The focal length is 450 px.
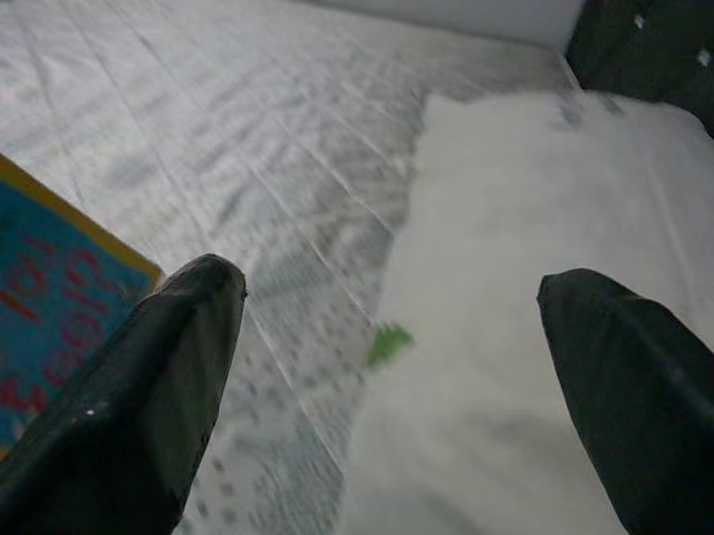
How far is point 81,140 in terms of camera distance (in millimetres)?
592

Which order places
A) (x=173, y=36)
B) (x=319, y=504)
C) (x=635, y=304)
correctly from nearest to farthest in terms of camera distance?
(x=635, y=304) < (x=319, y=504) < (x=173, y=36)

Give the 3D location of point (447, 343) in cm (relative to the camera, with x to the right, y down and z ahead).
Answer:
(5.1, 4.6, 26.2)

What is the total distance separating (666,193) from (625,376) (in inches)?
12.02

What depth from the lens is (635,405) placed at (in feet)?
0.228

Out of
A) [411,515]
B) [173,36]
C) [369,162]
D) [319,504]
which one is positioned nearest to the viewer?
[411,515]

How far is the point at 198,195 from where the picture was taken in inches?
20.90

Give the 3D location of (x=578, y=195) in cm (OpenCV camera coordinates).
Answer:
(15.5, -4.9, 32.1)

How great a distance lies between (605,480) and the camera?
7.9 centimetres

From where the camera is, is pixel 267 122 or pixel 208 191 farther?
pixel 267 122

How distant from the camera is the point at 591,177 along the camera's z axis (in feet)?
1.101

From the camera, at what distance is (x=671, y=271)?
0.845 ft

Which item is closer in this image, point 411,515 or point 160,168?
point 411,515

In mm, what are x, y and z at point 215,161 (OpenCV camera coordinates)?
(-187, -135, 592)

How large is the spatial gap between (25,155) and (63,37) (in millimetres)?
444

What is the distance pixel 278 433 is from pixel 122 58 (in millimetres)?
781

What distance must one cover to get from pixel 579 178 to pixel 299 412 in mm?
273

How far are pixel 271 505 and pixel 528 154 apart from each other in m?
0.331

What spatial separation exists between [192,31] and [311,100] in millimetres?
403

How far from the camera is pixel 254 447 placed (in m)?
0.317

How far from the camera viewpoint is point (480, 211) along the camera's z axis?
0.342m

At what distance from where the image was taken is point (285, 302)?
42.6 cm
